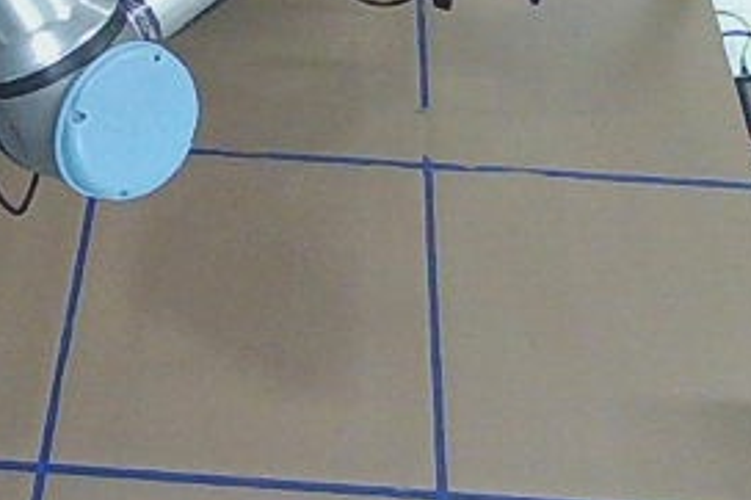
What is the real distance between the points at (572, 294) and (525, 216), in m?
0.109
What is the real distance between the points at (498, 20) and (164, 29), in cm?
63.4
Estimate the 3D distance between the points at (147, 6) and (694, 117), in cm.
76.0
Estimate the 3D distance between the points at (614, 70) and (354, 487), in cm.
67.0
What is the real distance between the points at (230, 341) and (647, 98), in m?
0.634
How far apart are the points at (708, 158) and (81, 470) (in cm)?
82.9
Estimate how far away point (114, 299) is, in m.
1.135
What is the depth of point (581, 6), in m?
1.394
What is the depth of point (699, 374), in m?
1.083
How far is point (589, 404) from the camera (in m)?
1.062
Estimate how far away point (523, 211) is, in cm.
120.2
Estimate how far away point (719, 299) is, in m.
1.133
